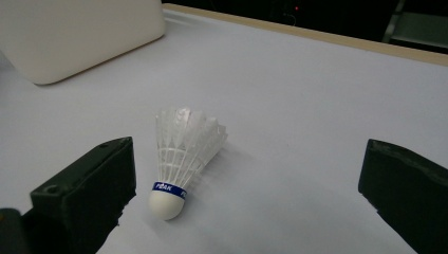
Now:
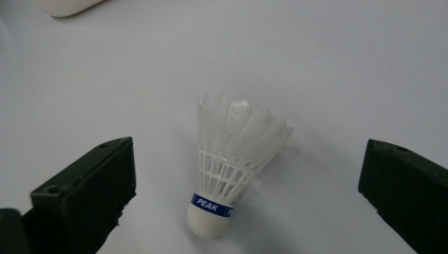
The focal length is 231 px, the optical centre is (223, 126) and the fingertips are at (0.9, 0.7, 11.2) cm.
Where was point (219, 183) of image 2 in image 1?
[172, 169]
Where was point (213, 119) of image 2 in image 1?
[165, 122]
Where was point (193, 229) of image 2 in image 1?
[154, 210]
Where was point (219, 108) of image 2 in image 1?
[169, 114]
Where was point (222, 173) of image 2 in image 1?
[174, 161]
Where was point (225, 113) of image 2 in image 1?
[173, 116]
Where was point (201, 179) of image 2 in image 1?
[159, 170]
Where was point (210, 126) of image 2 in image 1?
[164, 128]
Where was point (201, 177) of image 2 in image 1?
[159, 169]
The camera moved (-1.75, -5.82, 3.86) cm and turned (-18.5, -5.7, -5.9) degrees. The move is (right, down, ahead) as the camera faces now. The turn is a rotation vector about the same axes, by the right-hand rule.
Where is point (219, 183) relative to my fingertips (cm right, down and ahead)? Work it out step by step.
In image 1: (172, 169)
Lens distortion: small
Without the rotation = (172, 169) rotated by (18.5, 5.7, 5.9) degrees = (196, 90)
Shift in y = 90 − 183 = -93 px
Pixels from centre = 90 − 126 = -36 px
Depth = (focal length × move down − pixels from centre × move ahead) ÷ shift = (231 × (-5.82) − (-36) × 3.86) ÷ (-93) = (-1344.42 − (-138.96)) ÷ (-93) = -1205.46 ÷ (-93) = 13.0 cm
Right of the camera = (x − centre x) × depth ÷ focal length = (219 − 223) × 13.0 ÷ 231 = -0.2 cm
Down from the camera = (y − centre y) × depth ÷ focal length = (183 − 126) × 13.0 ÷ 231 = 3.2 cm
Offset = (right, down, depth) − fingertips = (-0.2, 3.2, 13.0) − (0.9, 0.7, 11.2) = (-1.1, 2.5, 1.8) cm
Would the fingertips close on that exact spot? no
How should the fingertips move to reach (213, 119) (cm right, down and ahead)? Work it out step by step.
In image 1: (165, 122)
Lens distortion: small
Without the rotation = (165, 122) rotated by (18.5, 5.7, 5.9) degrees = (191, 40)
Shift in y = 40 − 119 = -79 px
Pixels from centre = 40 − 126 = -86 px
Depth = (focal length × move down − pixels from centre × move ahead) ÷ shift = (231 × (-5.82) − (-86) × 3.86) ÷ (-79) = (-1344.42 − (-331.96)) ÷ (-79) = -1012.46 ÷ (-79) = 12.8 cm
Right of the camera = (x − centre x) × depth ÷ focal length = (213 − 223) × 12.8 ÷ 231 = -0.6 cm
Down from the camera = (y − centre y) × depth ÷ focal length = (119 − 126) × 12.8 ÷ 231 = -0.4 cm
Offset = (right, down, depth) − fingertips = (-0.6, -0.4, 12.8) − (0.9, 0.7, 11.2) = (-1.5, -1.1, 1.6) cm
Would the fingertips close on that exact spot? no
